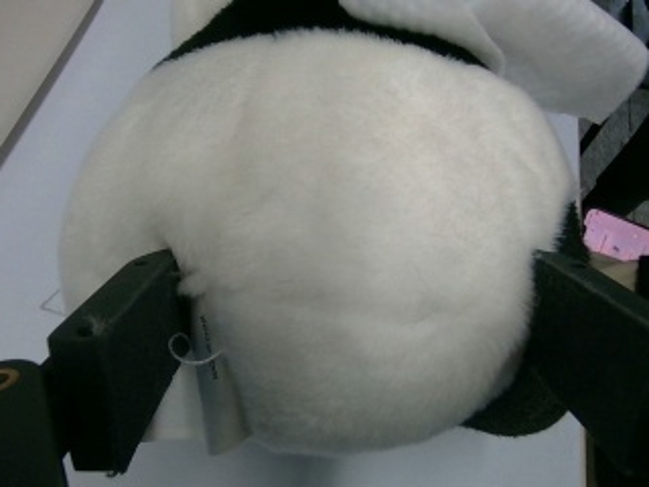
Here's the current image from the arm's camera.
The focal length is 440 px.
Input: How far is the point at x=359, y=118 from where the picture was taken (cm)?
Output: 9.0 cm
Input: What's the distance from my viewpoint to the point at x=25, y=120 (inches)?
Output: 8.9 in
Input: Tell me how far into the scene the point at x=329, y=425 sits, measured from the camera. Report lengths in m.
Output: 0.088 m
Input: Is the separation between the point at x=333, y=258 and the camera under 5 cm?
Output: Nope
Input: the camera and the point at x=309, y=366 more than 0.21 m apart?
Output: Nope
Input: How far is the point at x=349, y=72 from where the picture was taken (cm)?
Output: 9.3 cm
